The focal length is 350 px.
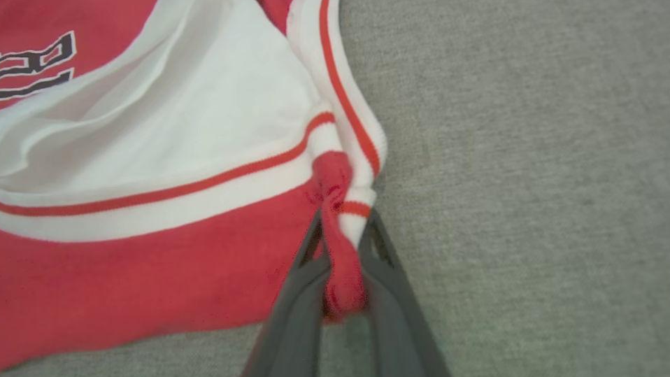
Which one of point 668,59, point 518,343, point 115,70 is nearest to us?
point 518,343

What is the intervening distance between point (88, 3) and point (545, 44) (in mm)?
225

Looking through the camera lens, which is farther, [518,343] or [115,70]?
[115,70]

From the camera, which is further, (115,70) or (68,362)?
(115,70)

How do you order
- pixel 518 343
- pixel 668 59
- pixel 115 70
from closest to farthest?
1. pixel 518 343
2. pixel 668 59
3. pixel 115 70

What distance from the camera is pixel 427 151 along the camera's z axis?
0.374 feet

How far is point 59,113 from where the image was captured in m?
0.131

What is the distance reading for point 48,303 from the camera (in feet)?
0.377

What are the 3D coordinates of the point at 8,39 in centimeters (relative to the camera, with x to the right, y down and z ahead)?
(-18.8, -8.6, 19.8)

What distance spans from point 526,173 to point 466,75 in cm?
4.3

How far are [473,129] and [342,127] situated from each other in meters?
0.044

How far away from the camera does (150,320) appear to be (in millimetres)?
108

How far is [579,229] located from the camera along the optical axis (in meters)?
0.095

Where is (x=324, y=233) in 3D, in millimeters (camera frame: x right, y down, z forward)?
(-3, 11, 87)

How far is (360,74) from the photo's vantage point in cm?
13.3

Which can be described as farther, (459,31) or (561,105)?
(459,31)

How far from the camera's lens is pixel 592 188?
99mm

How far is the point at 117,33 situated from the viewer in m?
0.170

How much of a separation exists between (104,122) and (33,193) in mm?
36

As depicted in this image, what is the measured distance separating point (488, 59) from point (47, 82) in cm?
20.3

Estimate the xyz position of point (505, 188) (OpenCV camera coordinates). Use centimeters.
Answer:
(5.3, 0.0, 10.4)

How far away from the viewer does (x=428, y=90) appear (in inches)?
4.88
